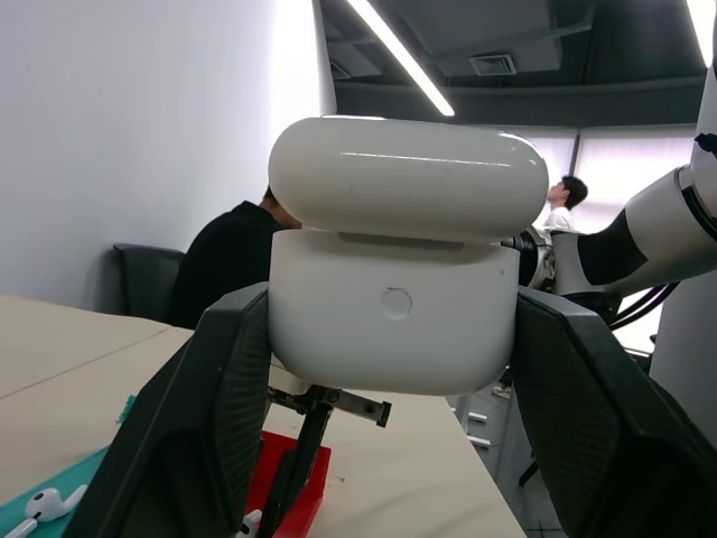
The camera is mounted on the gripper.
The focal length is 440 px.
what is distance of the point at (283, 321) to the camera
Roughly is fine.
Looks like 0.09 meters.
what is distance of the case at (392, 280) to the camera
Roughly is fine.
Looks like 0.08 meters.
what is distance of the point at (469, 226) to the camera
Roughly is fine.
Looks like 0.08 meters.
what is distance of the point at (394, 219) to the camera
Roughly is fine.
Looks like 0.08 meters.
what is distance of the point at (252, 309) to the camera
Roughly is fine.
Looks like 0.08 meters.
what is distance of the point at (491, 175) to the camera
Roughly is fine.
Looks like 0.07 meters.
